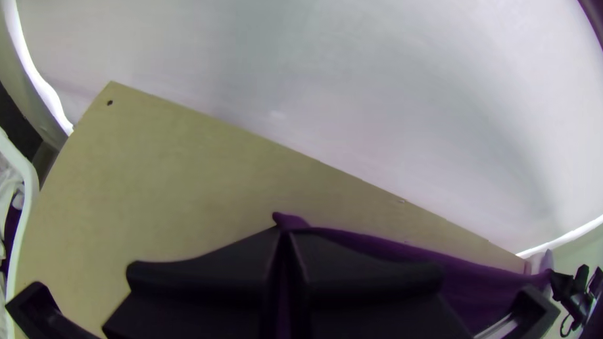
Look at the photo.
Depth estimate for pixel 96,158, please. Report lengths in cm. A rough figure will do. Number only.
14

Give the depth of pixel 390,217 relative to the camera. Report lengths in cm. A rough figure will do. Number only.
22

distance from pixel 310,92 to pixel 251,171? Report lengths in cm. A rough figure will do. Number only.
11

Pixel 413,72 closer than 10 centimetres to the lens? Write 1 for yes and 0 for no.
0

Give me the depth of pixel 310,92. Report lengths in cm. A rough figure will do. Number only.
24

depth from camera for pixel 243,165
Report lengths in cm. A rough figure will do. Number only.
19

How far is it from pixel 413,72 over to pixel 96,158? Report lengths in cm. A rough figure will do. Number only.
30

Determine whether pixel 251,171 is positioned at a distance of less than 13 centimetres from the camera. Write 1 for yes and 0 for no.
0

